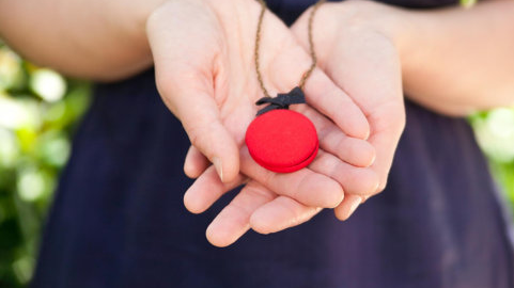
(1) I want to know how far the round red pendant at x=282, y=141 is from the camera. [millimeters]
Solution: It's roughly 438 mm from the lens.
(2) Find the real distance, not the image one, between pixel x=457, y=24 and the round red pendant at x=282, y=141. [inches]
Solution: Approximately 6 in.
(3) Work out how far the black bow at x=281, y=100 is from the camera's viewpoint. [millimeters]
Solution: 469 mm from the camera.
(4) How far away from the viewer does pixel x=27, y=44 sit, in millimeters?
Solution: I'd say 551 mm.
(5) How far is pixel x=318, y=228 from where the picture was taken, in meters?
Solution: Its depth is about 0.50 m.
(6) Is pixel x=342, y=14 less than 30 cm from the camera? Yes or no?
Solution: No
